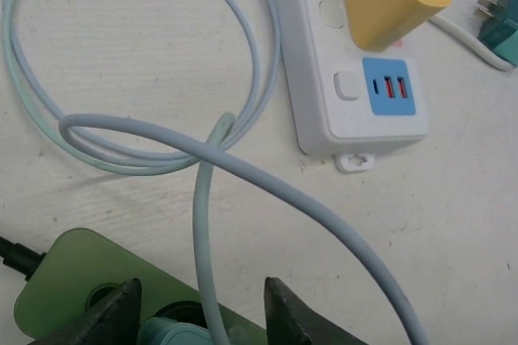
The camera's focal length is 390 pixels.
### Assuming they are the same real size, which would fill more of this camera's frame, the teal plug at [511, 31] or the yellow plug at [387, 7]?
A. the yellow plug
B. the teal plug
A

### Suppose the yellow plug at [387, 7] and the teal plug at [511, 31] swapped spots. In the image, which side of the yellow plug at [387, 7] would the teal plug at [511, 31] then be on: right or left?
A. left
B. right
A

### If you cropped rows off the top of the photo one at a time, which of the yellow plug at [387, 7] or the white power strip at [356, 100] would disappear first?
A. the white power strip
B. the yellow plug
B

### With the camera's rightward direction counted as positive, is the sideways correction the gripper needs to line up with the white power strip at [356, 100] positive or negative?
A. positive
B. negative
A

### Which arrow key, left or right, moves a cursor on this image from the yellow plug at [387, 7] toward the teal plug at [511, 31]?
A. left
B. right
B

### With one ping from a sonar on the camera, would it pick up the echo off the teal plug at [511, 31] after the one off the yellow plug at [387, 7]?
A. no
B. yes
B

